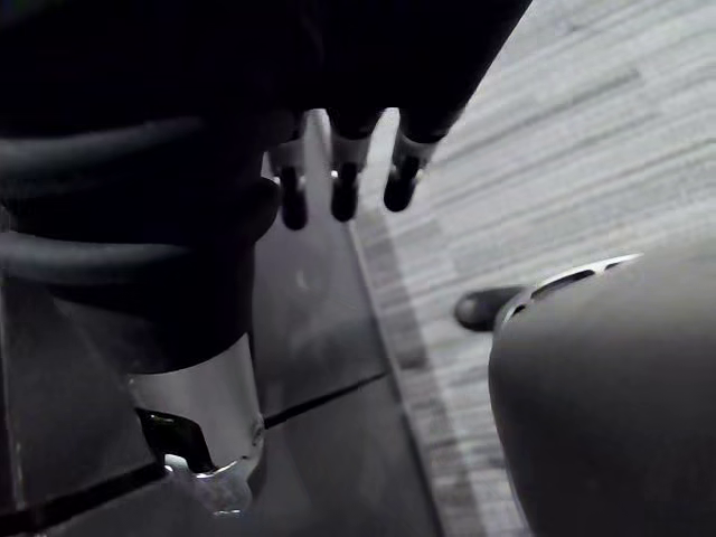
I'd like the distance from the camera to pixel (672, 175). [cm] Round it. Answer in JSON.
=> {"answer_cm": 47}
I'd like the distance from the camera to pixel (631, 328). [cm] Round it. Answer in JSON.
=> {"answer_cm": 12}
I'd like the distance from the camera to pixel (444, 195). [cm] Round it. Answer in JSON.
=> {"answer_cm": 60}
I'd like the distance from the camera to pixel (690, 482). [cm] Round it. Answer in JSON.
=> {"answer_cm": 9}
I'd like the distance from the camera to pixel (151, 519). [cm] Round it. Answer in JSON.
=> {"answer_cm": 12}
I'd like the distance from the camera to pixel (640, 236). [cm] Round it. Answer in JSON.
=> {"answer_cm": 48}
